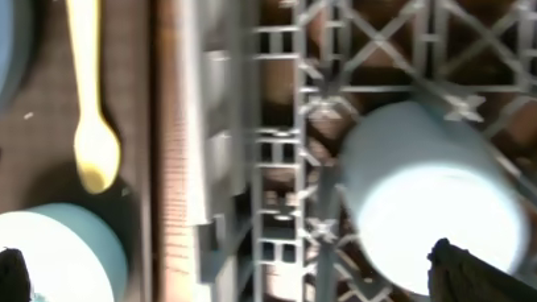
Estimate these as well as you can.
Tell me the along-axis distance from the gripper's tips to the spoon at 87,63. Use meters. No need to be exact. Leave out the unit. 0.21
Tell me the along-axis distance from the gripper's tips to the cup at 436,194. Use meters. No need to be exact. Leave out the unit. 0.06
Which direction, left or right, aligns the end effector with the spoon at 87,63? left
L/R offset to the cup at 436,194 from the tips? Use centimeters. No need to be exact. 8 right
